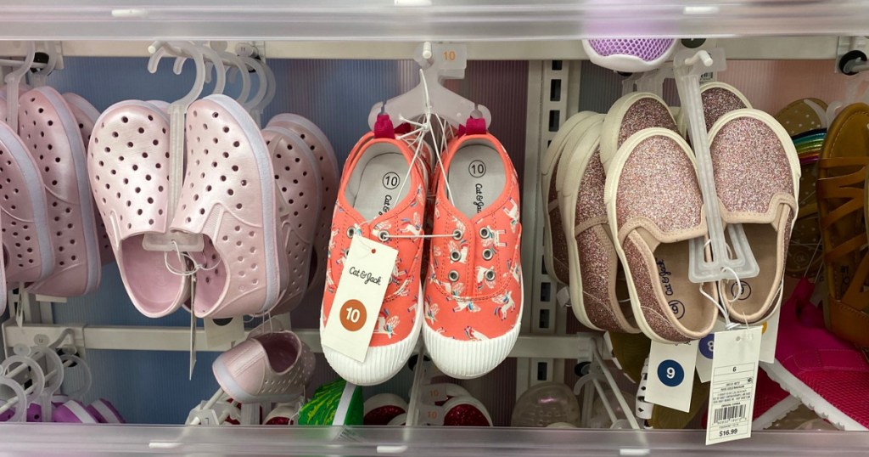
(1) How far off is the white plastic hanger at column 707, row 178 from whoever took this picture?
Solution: 0.499 metres.
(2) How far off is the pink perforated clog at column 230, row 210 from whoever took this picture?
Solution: 0.514 metres.
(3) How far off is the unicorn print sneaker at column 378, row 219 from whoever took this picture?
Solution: 0.498 metres.
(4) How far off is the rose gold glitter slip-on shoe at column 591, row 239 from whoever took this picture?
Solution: 0.548 metres.
